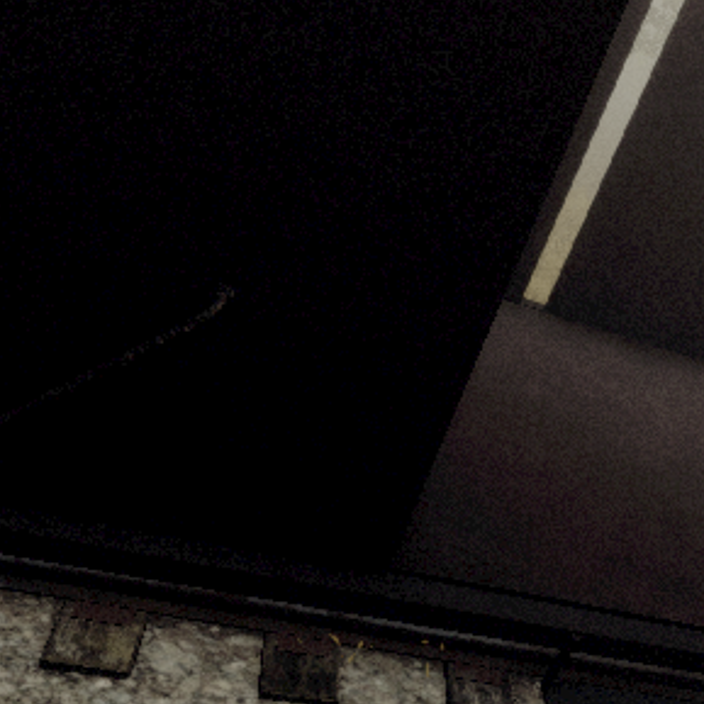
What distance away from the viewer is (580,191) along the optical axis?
1737 cm

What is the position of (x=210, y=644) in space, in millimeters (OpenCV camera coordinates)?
(-735, 1575, 4093)

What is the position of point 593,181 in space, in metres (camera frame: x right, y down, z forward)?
(6.79, -4.57, 21.80)

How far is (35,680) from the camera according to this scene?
12.0ft

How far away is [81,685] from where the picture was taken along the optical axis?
3.71 meters

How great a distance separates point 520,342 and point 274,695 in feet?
9.67

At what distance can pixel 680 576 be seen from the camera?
11.8ft

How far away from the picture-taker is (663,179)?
5.73m

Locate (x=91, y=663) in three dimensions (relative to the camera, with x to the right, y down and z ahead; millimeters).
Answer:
(-1234, 1521, 3760)

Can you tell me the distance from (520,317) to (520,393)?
124cm

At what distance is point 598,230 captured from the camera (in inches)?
233

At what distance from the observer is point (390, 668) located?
4.22 meters

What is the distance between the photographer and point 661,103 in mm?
5494

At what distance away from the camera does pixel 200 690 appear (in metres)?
3.82
